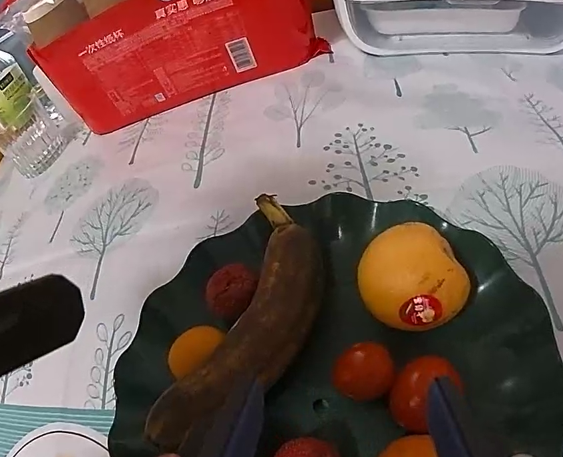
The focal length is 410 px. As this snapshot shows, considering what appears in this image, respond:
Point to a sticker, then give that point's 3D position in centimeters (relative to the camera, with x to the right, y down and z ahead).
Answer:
[421, 310], at (6.3, 3.7, 17.4)

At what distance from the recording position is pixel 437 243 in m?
0.182

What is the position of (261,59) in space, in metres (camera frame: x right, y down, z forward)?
(-0.025, -0.177, 0.403)

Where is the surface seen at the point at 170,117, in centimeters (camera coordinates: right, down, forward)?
(-12.4, -12.4, 43.0)

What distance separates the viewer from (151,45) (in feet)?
1.206

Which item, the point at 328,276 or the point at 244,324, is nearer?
the point at 244,324

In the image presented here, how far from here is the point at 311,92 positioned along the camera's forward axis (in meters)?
0.377

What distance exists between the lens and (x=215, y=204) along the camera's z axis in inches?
12.49

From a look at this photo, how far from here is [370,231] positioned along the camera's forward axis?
0.233 m

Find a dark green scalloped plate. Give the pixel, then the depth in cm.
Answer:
(515, 387), 15.7 cm

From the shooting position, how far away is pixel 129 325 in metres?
0.271

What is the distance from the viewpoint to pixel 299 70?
41.2 centimetres

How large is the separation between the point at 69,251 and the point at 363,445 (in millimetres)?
306

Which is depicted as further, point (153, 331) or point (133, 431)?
point (153, 331)

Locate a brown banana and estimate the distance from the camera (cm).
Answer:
[262,326], 19.3 cm

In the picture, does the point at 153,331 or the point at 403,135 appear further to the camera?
the point at 403,135

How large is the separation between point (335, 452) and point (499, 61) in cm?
37.8

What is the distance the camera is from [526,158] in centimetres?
26.0

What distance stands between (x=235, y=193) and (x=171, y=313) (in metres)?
0.116

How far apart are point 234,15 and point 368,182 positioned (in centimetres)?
21.7
